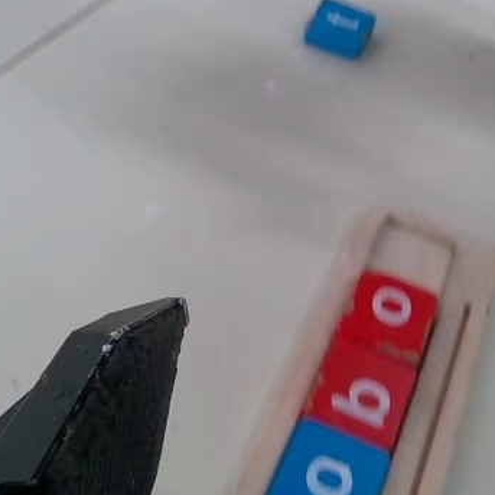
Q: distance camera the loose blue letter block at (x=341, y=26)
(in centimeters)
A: About 27.4 cm.
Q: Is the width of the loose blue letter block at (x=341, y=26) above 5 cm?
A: No.
